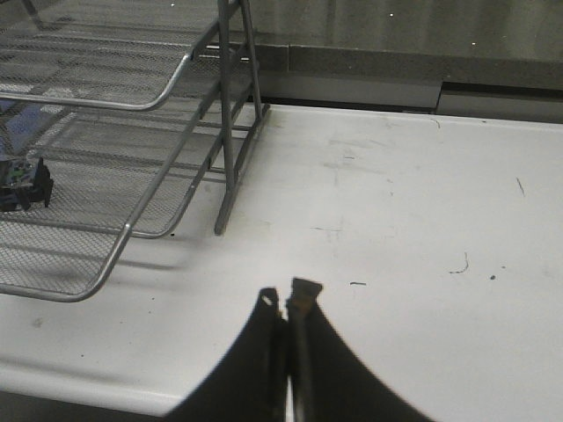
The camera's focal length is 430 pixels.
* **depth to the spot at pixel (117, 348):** 14.2 in
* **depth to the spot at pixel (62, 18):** 20.2 in
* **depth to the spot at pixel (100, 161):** 21.5 in
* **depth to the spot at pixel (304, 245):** 17.8 in
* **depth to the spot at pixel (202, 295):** 15.8 in
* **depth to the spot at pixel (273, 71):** 25.3 in
